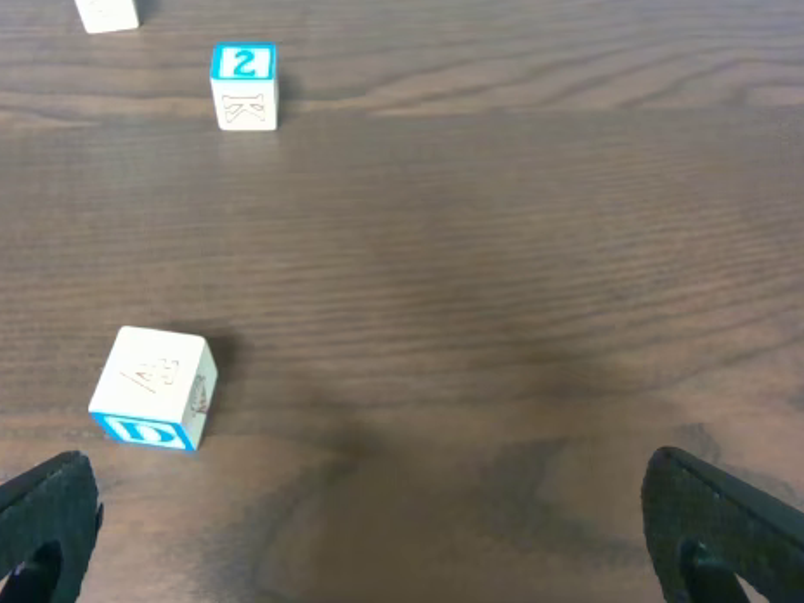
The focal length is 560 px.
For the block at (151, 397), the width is 0.035 m.
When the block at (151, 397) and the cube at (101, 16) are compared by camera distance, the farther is the cube.
